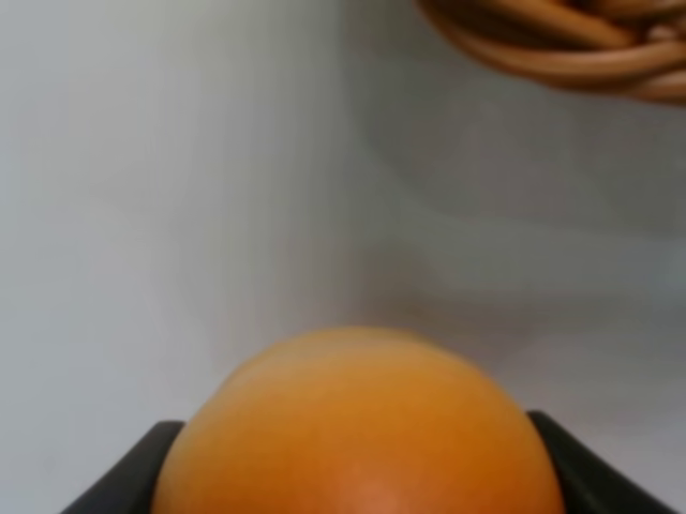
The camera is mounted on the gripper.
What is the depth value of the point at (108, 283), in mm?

Depth: 151 mm.

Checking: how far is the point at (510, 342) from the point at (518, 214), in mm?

Estimated: 32 mm.

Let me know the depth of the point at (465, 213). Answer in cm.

Its depth is about 14.8 cm.

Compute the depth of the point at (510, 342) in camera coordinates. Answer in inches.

6.2 in.

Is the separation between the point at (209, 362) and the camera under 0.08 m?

No.

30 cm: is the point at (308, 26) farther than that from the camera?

No.

